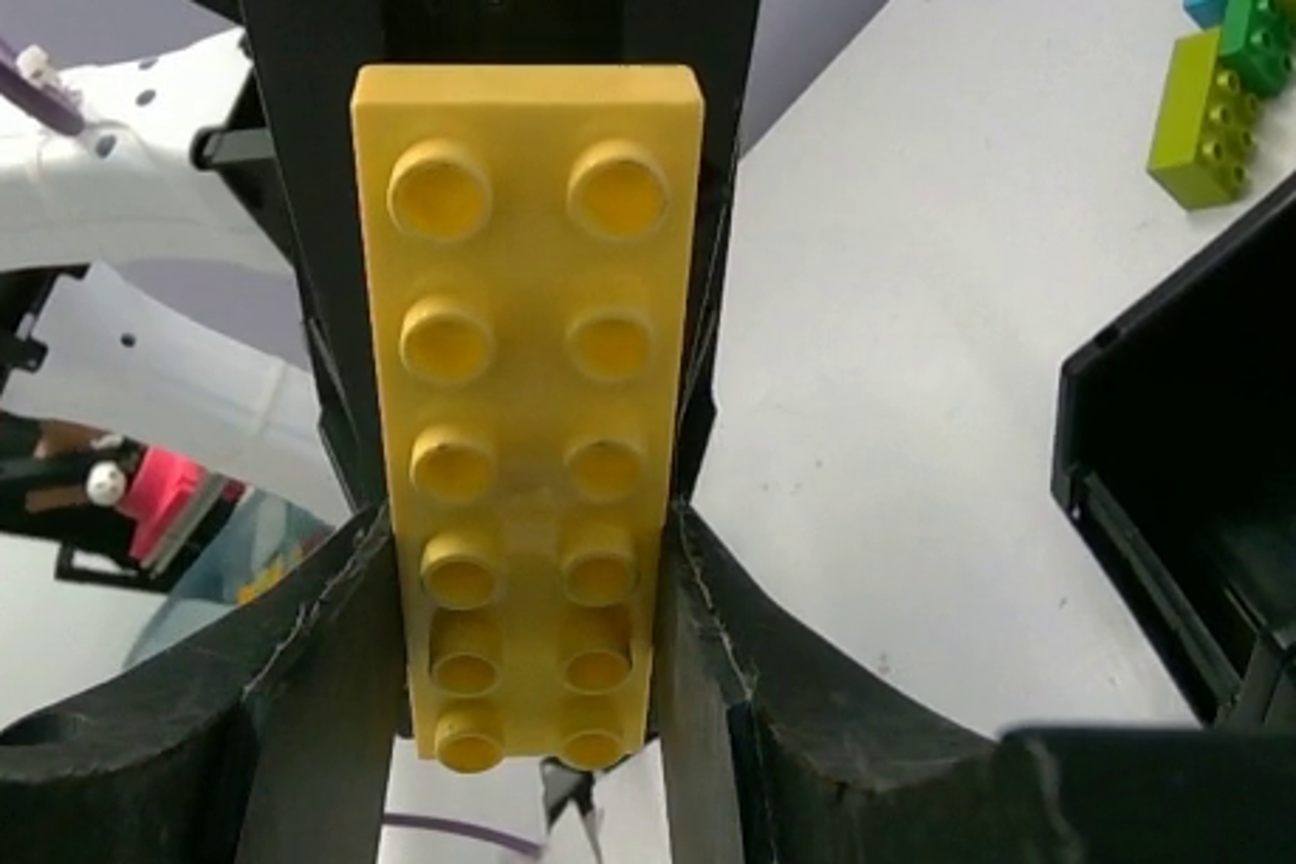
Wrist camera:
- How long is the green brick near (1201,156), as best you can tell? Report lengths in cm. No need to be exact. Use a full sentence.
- Measured along its longest side, the green brick near (1201,156) is about 6cm.
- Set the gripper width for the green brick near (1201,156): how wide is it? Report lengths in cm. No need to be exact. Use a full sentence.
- From the image, the width of the green brick near (1201,156) is estimated at 4cm.
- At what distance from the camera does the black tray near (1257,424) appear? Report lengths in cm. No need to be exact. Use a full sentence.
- The camera is separated from the black tray near (1257,424) by 37cm.
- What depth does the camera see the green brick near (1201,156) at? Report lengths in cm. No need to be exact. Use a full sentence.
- The camera's distance to the green brick near (1201,156) comes out to 41cm.
